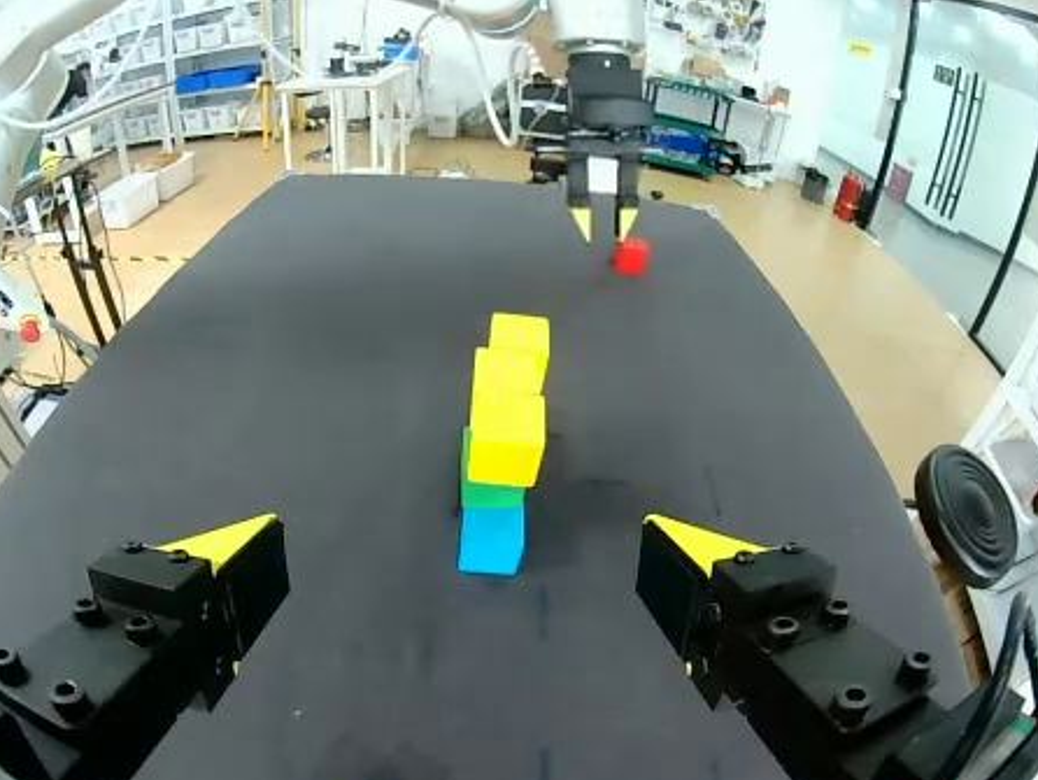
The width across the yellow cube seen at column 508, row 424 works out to 3.1 cm.
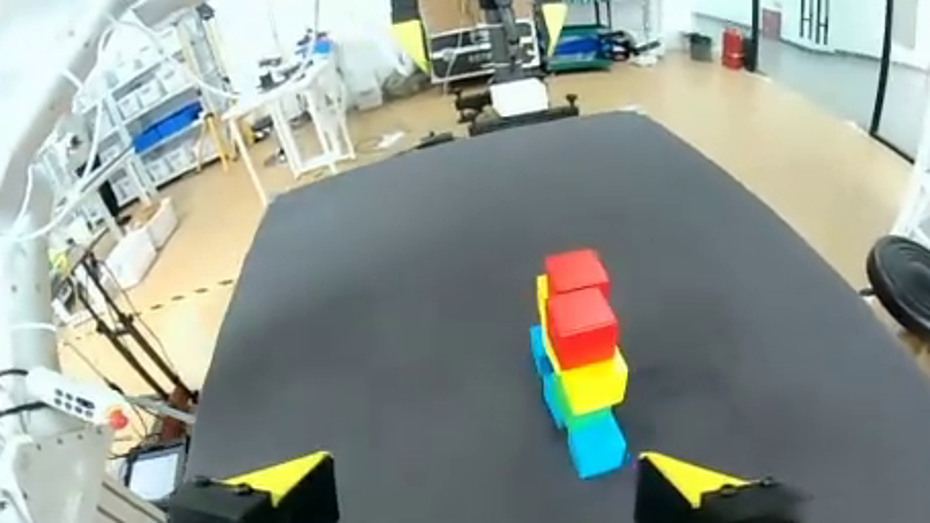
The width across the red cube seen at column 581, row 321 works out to 3.5 cm.
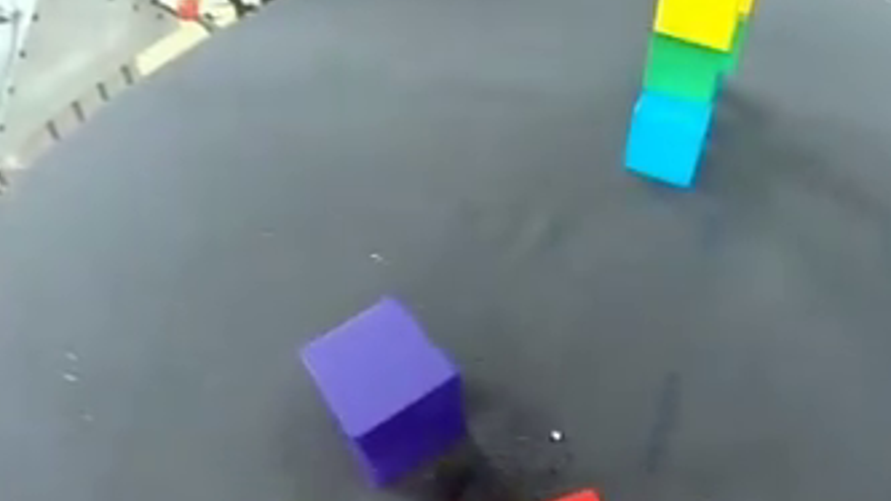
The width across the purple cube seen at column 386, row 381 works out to 2.9 cm.
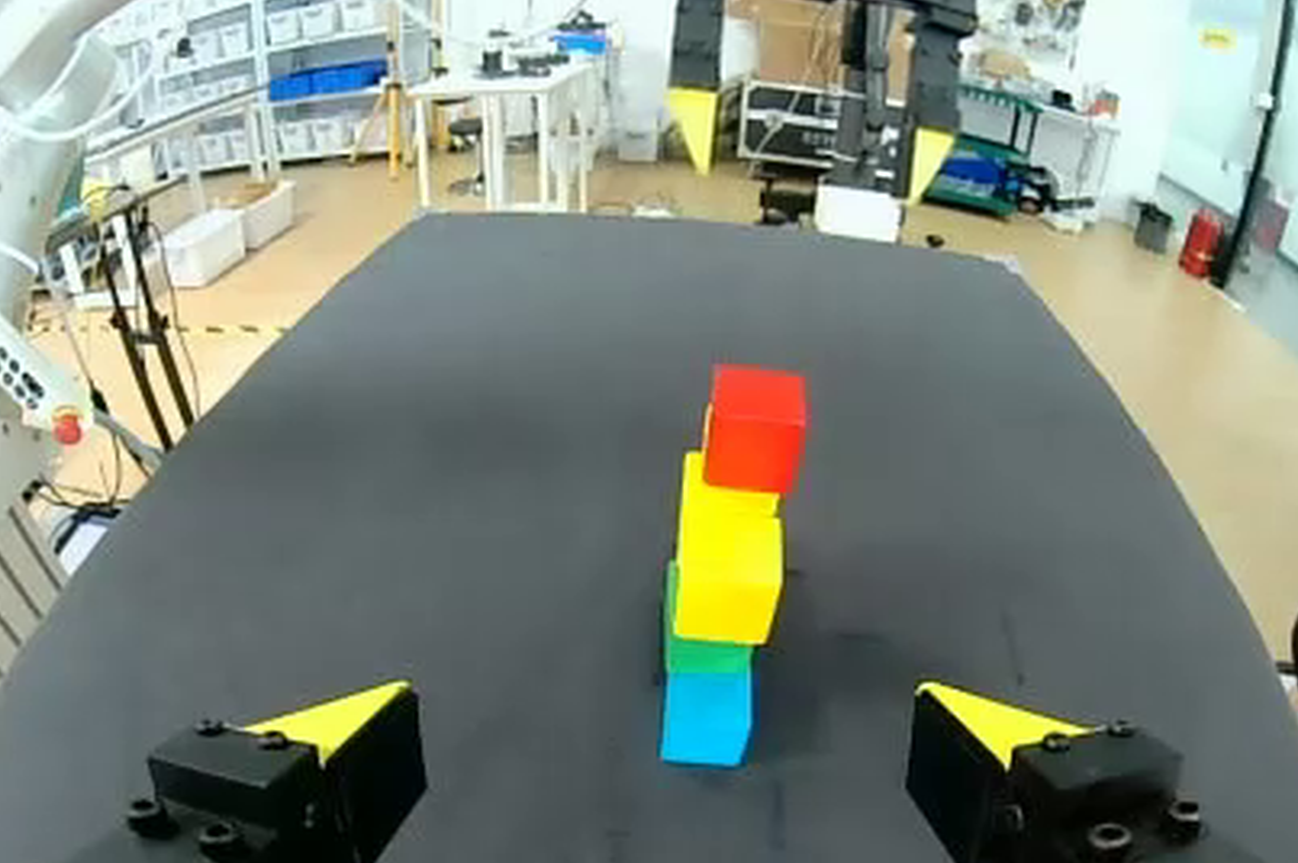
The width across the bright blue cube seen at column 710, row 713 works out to 3.0 cm.
